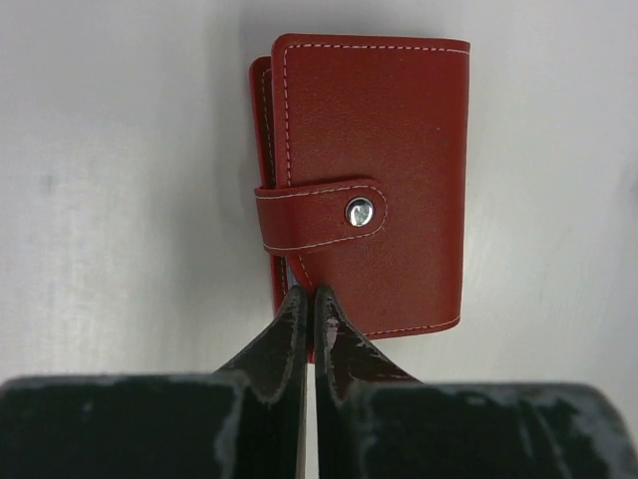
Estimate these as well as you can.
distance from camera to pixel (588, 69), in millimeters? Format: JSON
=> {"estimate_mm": 183}
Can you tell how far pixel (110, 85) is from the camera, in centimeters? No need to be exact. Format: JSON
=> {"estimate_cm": 13}
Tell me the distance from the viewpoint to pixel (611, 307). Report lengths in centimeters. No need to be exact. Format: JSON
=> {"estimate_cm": 22}
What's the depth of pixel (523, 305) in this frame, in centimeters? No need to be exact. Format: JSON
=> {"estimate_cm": 20}
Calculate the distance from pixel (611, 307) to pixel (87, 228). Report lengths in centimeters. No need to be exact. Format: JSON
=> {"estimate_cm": 24}
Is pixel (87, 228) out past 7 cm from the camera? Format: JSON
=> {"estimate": true}
